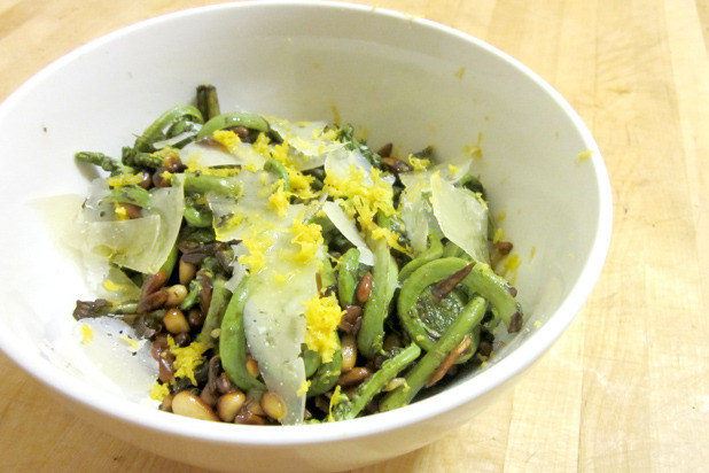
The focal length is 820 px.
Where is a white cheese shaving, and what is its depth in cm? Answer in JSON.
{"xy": [460, 217], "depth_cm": 24.7}
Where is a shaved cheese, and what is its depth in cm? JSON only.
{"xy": [281, 320], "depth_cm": 21.0}
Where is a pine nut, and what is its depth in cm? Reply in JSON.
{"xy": [192, 406], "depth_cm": 20.4}
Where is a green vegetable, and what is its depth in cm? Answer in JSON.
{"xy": [378, 301], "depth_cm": 22.1}
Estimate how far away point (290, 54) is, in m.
0.284
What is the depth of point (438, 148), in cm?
28.7
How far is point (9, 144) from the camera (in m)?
0.227
